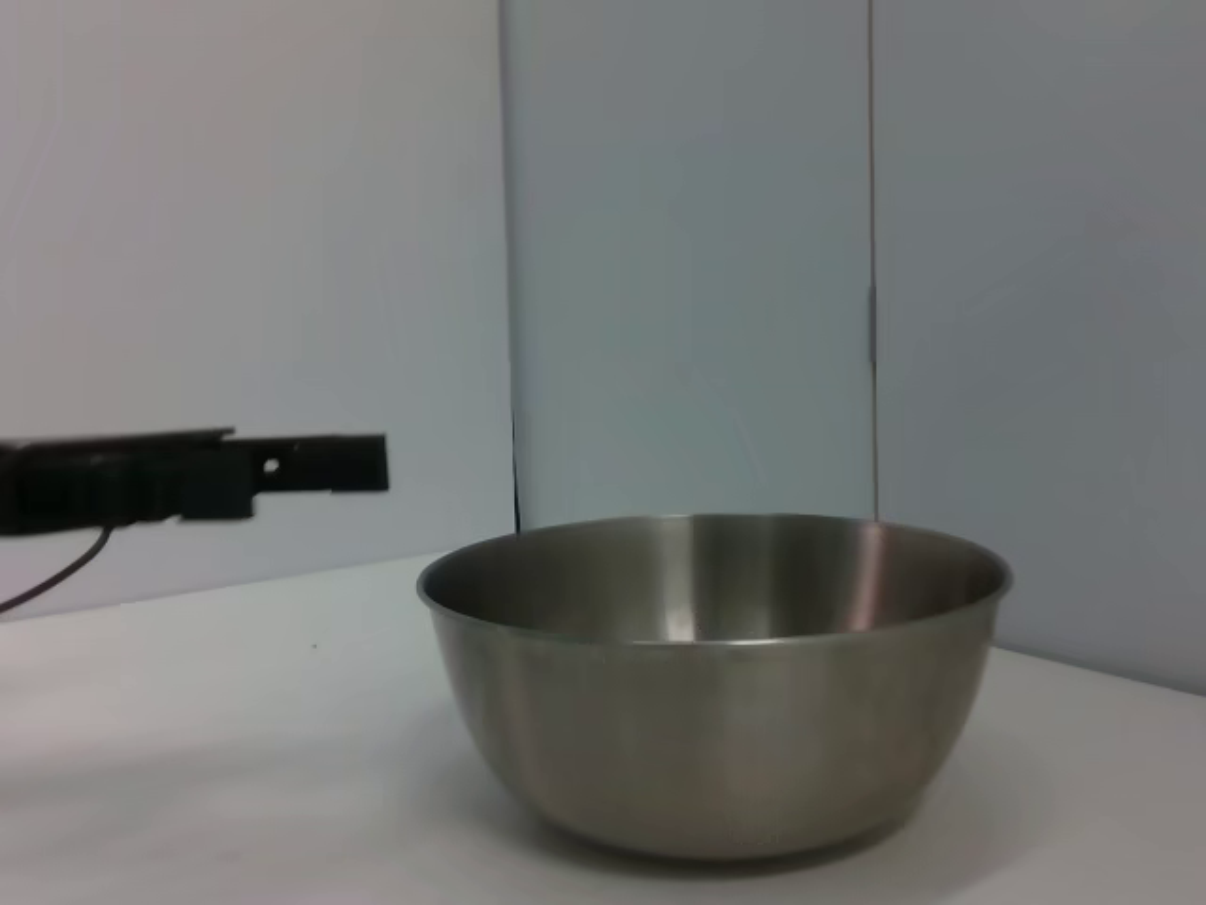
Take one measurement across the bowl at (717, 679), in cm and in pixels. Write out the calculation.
Real size ≈ 17.9 cm
Edges: (453, 688), (977, 688)
Size in pixels = 977 − 453 = 524 px
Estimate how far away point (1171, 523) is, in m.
0.547
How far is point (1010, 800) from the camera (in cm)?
44.0
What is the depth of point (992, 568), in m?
0.423
